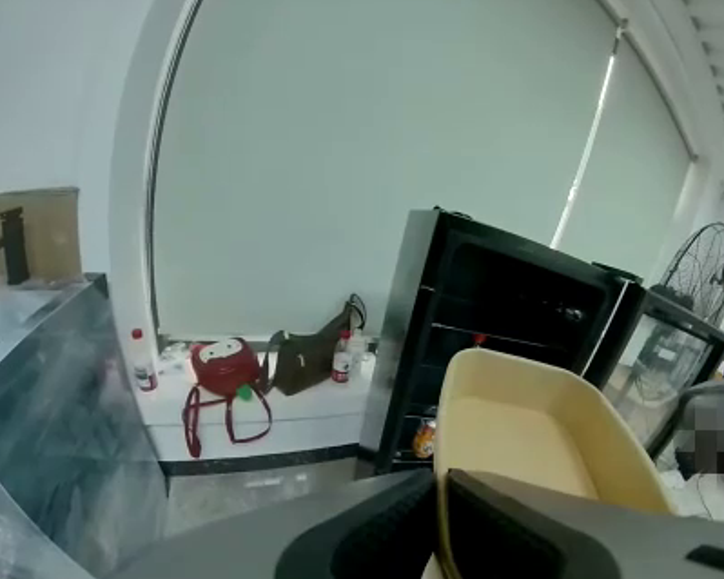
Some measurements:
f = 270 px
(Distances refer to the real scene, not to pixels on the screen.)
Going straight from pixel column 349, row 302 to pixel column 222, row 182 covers 59 centimetres.
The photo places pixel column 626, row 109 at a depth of 105 centimetres.
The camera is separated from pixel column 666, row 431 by 35 centimetres.
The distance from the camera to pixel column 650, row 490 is 7 centimetres.
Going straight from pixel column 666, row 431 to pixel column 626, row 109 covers 184 centimetres.
